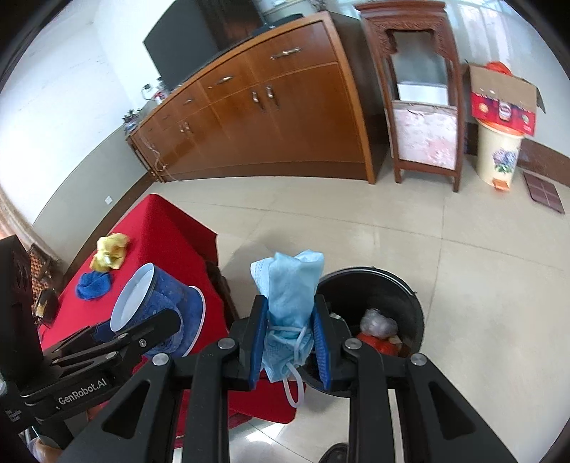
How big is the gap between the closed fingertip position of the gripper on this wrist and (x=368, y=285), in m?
0.340

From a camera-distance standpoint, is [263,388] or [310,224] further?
[310,224]

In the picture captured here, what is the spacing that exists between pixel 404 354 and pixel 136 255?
0.557 metres

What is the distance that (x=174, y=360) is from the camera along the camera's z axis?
0.067m

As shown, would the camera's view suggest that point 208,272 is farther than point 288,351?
Yes

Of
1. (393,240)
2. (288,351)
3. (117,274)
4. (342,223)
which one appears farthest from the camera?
(342,223)

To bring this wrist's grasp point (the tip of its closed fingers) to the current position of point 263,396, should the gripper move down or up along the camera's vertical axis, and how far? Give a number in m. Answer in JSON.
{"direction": "down", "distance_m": 0.239}

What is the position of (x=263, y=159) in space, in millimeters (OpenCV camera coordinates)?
(-140, -491, 1181)

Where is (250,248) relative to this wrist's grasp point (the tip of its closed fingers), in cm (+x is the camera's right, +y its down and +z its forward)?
(-15.9, -2.3, 80.1)

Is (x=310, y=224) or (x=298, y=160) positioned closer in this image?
(x=310, y=224)

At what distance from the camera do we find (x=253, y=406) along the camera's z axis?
1.007 feet

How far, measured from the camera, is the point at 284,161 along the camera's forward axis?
1116 millimetres

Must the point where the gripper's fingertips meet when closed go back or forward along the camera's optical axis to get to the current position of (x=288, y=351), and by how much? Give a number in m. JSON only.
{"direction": "back", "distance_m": 0.027}

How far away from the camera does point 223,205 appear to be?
1.273 m

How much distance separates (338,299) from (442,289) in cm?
35.3

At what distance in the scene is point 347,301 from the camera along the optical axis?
1.559 feet

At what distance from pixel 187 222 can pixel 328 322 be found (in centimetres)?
67.5

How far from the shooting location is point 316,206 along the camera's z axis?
0.958 metres

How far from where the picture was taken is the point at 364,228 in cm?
78.0

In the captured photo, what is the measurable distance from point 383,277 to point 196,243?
0.591 meters

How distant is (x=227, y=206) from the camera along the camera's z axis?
4.073 feet

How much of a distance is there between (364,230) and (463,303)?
44.4 centimetres

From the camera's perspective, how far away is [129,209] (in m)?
2.285

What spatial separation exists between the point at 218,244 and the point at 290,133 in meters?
0.641

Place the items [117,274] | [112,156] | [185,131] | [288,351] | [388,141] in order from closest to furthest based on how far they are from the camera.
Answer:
[288,351], [117,274], [388,141], [185,131], [112,156]

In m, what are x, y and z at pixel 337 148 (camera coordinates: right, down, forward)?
(0.219, -0.429, 0.881)

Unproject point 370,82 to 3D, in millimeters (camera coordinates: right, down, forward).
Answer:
(369, -726, 723)
